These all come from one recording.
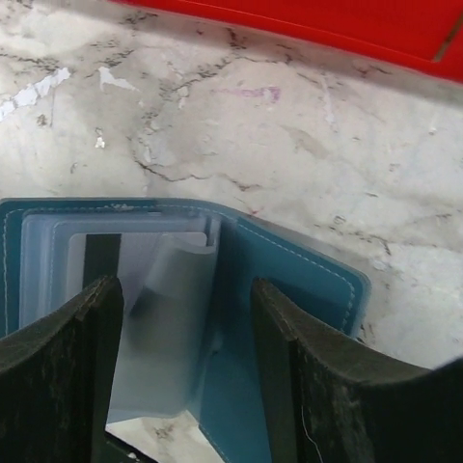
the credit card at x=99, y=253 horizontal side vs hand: left
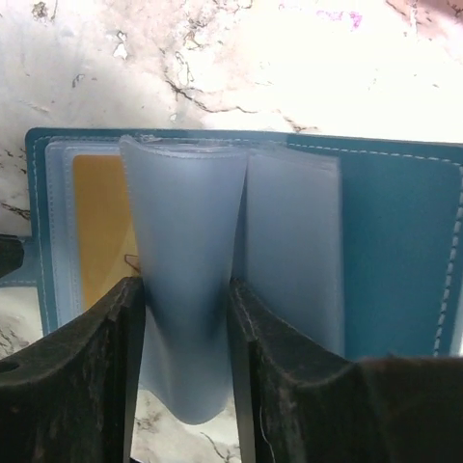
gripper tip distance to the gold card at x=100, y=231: 36 millimetres
